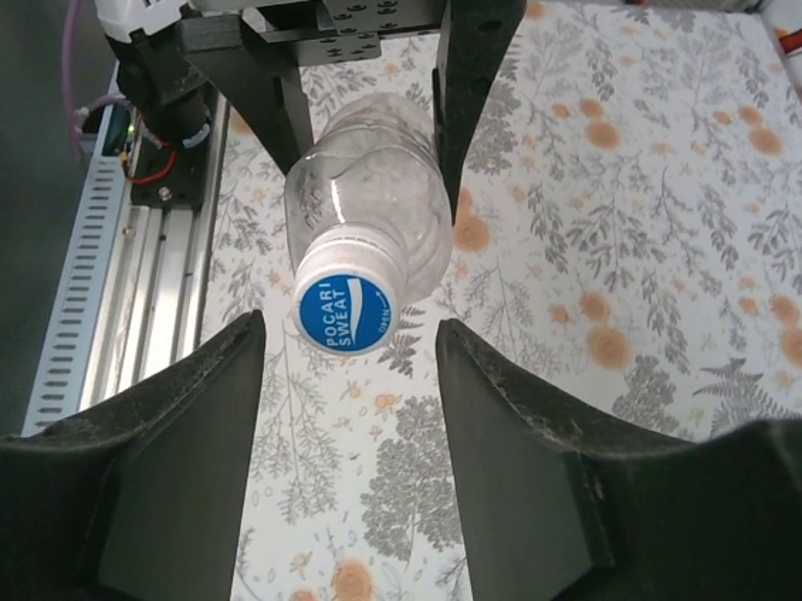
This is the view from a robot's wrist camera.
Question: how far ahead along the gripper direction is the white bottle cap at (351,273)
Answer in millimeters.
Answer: 7

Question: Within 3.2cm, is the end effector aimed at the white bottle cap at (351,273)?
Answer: Yep.

